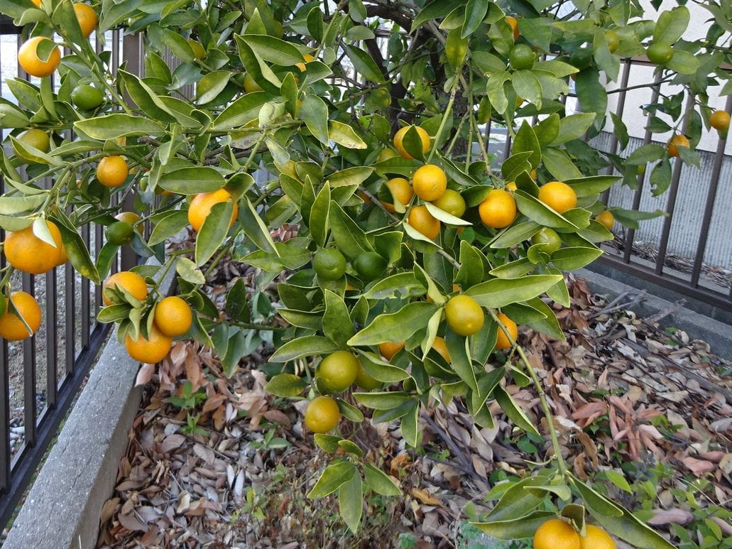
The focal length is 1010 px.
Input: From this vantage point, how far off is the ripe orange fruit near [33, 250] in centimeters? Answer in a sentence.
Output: The camera is 75.9 centimeters from the ripe orange fruit near [33, 250].
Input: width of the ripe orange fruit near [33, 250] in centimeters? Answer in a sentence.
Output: I'd estimate 3.8 centimeters.
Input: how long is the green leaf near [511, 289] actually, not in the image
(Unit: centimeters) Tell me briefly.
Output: around 7.5 centimeters
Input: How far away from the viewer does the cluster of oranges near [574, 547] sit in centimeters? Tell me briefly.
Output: Around 78.3 centimeters.
